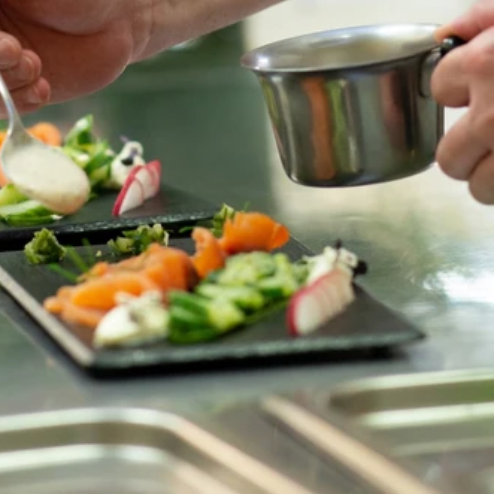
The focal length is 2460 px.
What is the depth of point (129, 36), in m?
1.393
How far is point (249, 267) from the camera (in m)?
1.188
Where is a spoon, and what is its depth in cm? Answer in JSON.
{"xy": [21, 145], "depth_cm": 133.9}
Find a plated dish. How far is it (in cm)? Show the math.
Location: (197, 296)
Opposite edges: (3, 287), (421, 335)
Span in pixels = sqrt((421 - 3)^2 + (335 - 287)^2) = 421 px
Physical span: about 19.9 cm
Depth = focal length * physical span / span in pixels = 2460 * 19.9 / 421 = 116.3 cm
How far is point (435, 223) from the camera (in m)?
1.367
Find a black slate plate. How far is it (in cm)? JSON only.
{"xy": [227, 349], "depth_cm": 112.4}
